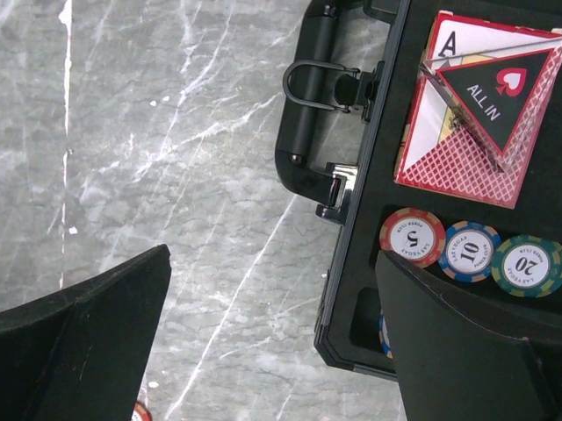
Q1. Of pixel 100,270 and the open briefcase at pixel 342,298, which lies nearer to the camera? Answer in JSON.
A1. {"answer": "open briefcase at pixel 342,298"}

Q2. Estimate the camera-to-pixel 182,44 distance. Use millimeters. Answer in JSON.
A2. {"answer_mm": 272}

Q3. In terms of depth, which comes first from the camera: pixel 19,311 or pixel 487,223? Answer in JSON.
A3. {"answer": "pixel 19,311"}

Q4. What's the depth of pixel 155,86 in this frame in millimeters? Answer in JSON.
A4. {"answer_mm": 280}

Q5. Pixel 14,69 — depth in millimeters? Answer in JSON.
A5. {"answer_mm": 291}

